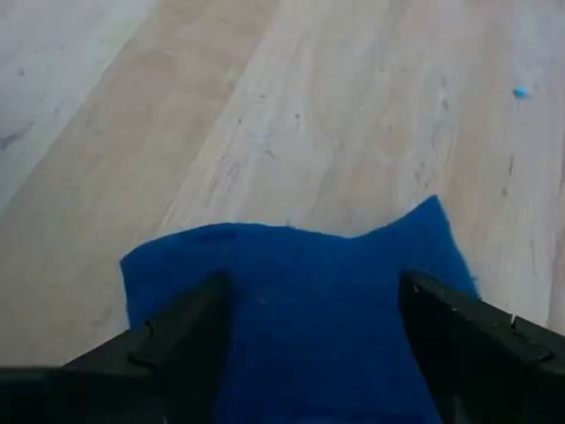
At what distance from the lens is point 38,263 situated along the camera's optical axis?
116 millimetres

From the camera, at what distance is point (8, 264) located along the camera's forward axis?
0.376ft

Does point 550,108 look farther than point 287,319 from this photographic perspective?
Yes

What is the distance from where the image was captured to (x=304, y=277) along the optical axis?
4.68 inches

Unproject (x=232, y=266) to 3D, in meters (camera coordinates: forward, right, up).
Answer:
(0.117, -0.015, -0.017)

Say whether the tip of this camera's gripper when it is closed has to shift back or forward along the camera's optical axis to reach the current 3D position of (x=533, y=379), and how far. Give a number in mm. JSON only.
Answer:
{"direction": "back", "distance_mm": 53}

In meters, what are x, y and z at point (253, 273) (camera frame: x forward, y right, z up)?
(0.117, -0.009, -0.019)

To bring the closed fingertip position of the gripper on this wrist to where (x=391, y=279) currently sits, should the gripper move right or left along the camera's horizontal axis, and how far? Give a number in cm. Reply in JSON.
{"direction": "right", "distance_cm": 2.6}

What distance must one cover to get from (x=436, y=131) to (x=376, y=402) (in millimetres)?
104

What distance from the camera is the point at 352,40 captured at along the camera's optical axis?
163 millimetres

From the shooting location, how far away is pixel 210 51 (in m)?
0.151

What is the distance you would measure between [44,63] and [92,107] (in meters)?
0.027

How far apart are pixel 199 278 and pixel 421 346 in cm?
6.4

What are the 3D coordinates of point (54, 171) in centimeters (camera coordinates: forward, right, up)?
(12.6, -7.6, 1.4)

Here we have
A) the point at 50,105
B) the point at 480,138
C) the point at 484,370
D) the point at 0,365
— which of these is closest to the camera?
the point at 484,370

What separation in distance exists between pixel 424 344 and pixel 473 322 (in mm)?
21

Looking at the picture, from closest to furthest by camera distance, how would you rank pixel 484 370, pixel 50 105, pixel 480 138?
pixel 484 370, pixel 50 105, pixel 480 138

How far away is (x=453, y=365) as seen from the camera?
0.078 metres

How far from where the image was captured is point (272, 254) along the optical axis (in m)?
0.120

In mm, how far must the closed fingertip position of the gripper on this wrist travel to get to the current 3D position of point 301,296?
9

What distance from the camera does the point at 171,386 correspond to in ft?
0.204

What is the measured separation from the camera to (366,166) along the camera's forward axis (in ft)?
0.473

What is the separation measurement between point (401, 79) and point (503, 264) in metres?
0.083

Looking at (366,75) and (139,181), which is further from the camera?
(366,75)

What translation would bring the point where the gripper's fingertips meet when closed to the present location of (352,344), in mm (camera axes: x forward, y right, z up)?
(5, 12, -19)

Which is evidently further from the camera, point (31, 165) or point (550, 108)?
point (550, 108)

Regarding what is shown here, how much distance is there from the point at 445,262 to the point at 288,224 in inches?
2.11
